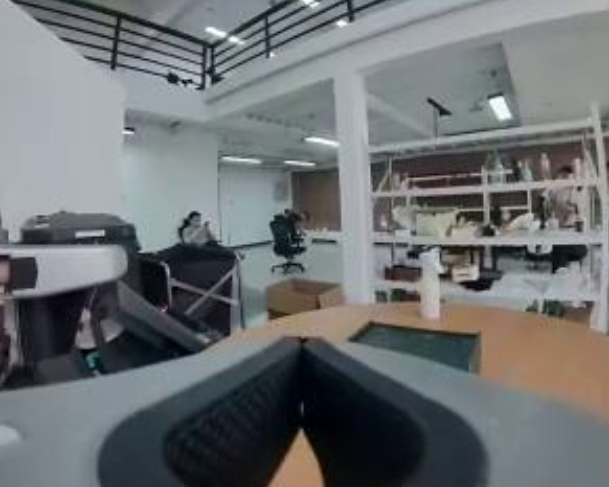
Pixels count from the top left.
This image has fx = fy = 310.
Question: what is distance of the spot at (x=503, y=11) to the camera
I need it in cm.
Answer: 174 cm

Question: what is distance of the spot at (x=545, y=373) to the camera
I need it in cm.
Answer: 55 cm

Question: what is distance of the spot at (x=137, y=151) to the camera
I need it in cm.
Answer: 458 cm

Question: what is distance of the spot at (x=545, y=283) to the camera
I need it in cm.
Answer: 230 cm

